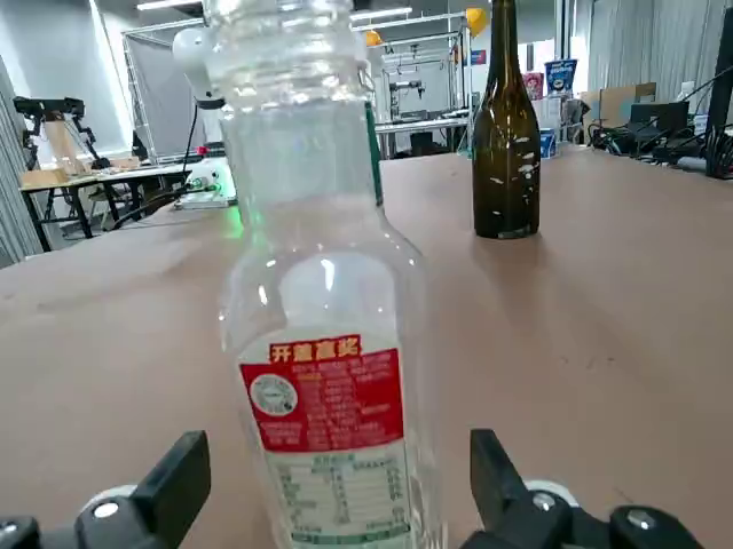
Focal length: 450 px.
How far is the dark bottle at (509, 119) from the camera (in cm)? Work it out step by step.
Physical span ≈ 7.2 cm
Edges: (477, 119), (536, 119)
Span in pixels = 536 − 477 = 59 px
Distance = focal length × physical span / span in pixels = 450 × 7.2 / 59 = 54.9 cm
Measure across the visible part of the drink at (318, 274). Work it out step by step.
Physical span ≈ 5.3 cm
Edges: (229, 283), (419, 266)
Span in pixels = √((419 − 229)² + (283 − 266)²) = 191 px
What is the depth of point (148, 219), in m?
1.05
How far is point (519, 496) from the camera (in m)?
0.10
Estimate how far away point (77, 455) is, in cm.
26.0
